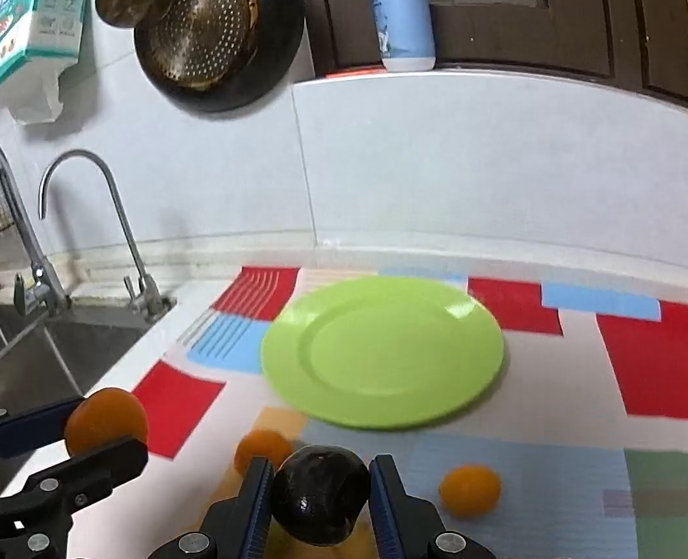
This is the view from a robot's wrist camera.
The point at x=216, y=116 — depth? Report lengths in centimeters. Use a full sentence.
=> Looking through the camera, the point at x=216, y=116 is about 45.5 cm away.
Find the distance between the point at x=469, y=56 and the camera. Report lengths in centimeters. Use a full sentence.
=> The distance from the camera to the point at x=469, y=56 is 40.3 cm.
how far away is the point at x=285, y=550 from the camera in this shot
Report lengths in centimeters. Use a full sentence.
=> The range from the camera to the point at x=285, y=550 is 19.4 cm.
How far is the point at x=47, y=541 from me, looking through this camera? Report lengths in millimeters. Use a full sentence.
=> From where the picture was taken, the point at x=47, y=541 is about 63 mm away.
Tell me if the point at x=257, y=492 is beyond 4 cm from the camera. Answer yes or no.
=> yes
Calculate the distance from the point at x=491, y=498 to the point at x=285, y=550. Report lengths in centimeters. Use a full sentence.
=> The actual distance between the point at x=491, y=498 and the point at x=285, y=550 is close to 12.7 cm.
